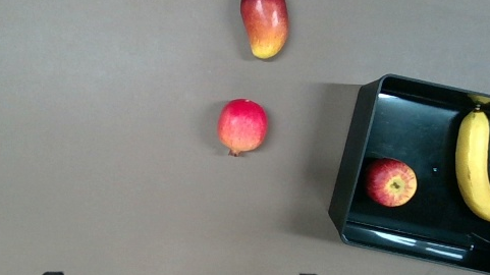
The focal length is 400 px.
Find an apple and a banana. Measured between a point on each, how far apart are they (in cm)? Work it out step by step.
Apple: at (391, 181), depth ≈ 57.6 cm
Banana: at (480, 197), depth ≈ 60.1 cm
Gap across the image ≈ 15.1 cm
Depth gap = 60.1 − 57.6 = 2.5 cm
Distance = √(gap across the image² + depth gap²) = √(15.1² + 2.5²) = 15.3 cm
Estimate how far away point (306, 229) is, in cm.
65.8
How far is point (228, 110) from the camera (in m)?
0.583
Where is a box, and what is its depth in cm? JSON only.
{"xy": [407, 119], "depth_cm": 63.0}
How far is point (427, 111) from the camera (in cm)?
62.7
